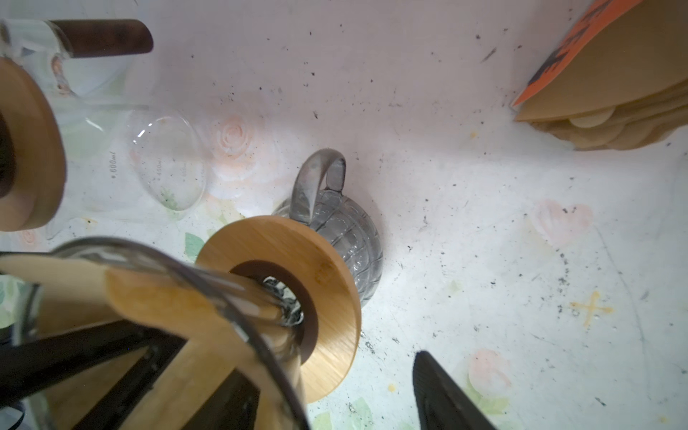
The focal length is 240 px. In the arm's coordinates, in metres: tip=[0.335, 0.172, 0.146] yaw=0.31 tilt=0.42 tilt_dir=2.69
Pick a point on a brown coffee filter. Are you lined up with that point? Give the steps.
Brown coffee filter: at (609, 79)
Going straight down, the gripper lands at: (349, 330)
Gap right in the picture ≈ 0.119 m
Gap up in the picture ≈ 0.114 m
Picture right, in the arm's axes = (cos(yaw), sin(yaw)) = (cos(0.31), sin(0.31)) = (0.952, 0.305)
Picture up, in the arm's axes = (-sin(yaw), cos(yaw)) = (-0.305, 0.952)
Move = gap right * picture right + gap up * picture up = 0.119 * (0.952, 0.305) + 0.114 * (-0.305, 0.952) = (0.079, 0.145) m
New position = tip + move = (0.335, 0.172) + (0.079, 0.145) = (0.414, 0.317) m
Length of the move = sqrt(0.079^2 + 0.145^2) = 0.165 m
Lined up (within 0.02 m)? 0.165 >= 0.02, so no
